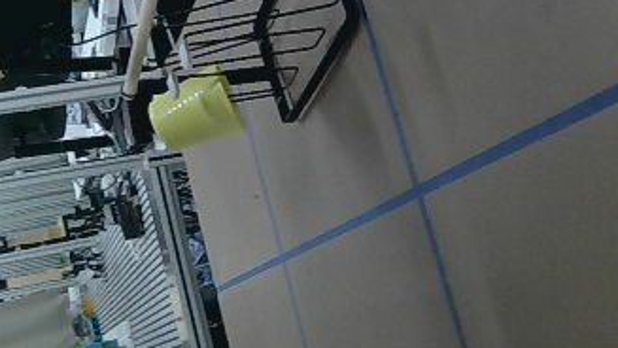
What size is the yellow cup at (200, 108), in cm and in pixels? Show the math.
Physical size ≈ 8.3 cm
Edge pixels: (151, 124), (229, 99)
Apparent size = √((229 − 151)² + (124 − 99)²) = 82 px
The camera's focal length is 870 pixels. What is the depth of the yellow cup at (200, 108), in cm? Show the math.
Depth = focal length × physical size / apparent size = 870 × 8.3 / 82 = 88.1 cm
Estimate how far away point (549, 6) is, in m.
0.532
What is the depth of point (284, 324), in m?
1.150
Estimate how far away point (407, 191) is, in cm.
75.5
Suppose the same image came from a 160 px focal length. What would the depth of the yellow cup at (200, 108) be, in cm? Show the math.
Depth = focal length × physical size / apparent size = 160 × 8.3 / 82 = 16.2 cm
